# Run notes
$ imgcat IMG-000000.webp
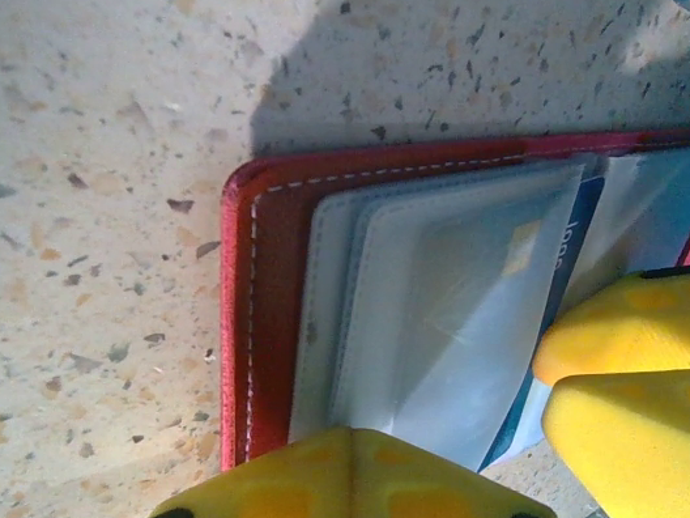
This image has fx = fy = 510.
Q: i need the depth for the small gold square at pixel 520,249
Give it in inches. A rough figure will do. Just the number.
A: 4
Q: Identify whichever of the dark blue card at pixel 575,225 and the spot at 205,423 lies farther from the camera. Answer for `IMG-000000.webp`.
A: dark blue card at pixel 575,225
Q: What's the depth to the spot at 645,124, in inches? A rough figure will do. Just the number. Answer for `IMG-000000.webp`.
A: 5
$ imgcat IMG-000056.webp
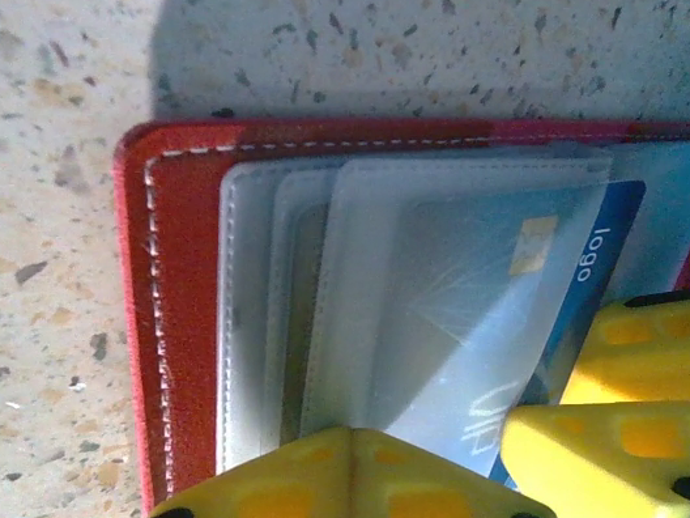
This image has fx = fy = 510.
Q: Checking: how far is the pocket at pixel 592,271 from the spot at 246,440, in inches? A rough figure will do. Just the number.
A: 4
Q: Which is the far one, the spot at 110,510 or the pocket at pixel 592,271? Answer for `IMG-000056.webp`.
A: pocket at pixel 592,271
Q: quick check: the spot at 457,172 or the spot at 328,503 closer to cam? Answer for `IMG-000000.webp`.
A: spot at 328,503
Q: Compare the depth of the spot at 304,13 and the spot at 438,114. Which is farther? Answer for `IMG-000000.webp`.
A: spot at 438,114
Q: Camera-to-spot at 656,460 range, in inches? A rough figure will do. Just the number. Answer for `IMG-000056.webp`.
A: 3
